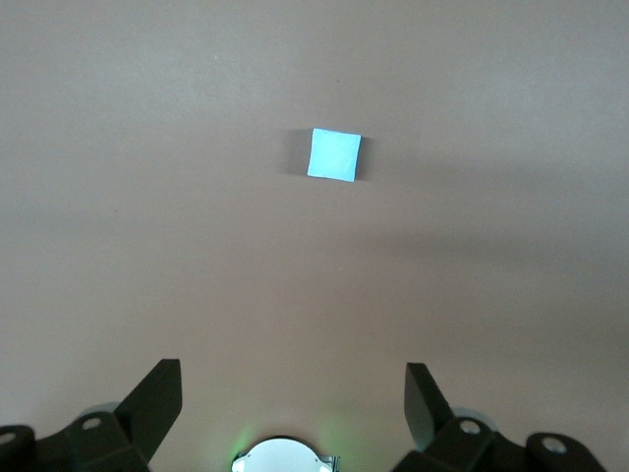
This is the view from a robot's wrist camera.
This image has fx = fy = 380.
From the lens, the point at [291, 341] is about 62.8 centimetres away.
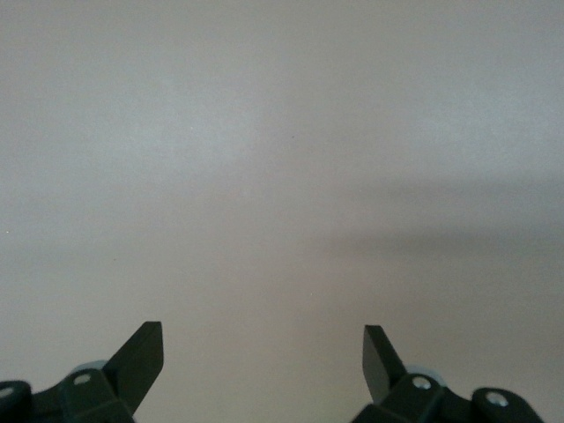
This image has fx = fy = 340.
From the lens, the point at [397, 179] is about 56.2 centimetres away.
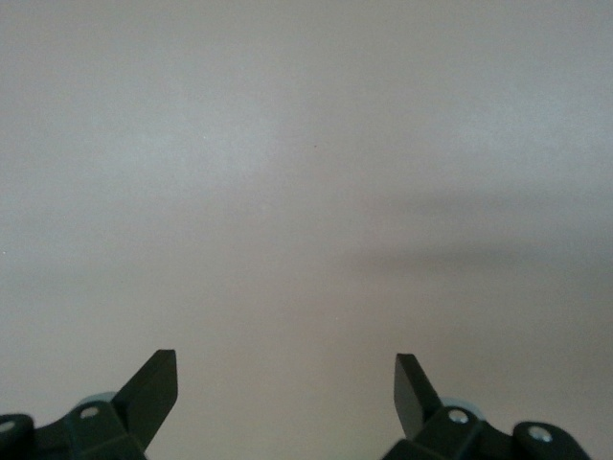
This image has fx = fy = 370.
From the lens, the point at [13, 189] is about 58.2 centimetres away.
